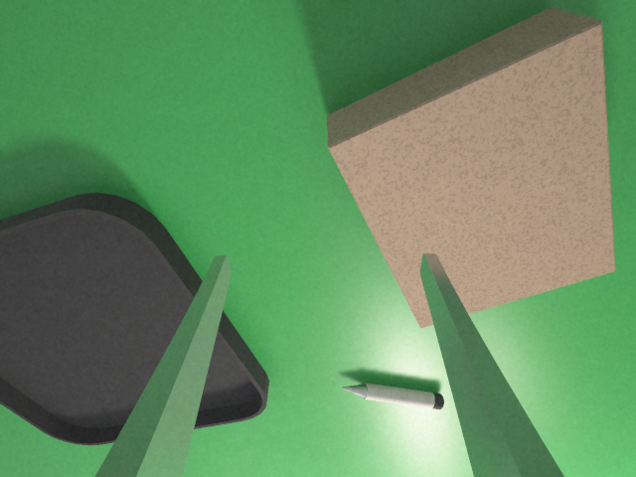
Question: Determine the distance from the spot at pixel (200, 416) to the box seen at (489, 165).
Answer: ~340mm

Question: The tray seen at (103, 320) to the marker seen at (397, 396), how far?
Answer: ~251mm

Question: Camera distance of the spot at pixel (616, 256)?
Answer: ~260mm

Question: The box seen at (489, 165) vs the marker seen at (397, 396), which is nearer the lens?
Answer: The box

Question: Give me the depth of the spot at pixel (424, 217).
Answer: ~193mm

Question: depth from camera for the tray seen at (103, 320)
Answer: ~300mm

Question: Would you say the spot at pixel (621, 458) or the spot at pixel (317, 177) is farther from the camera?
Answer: The spot at pixel (621, 458)

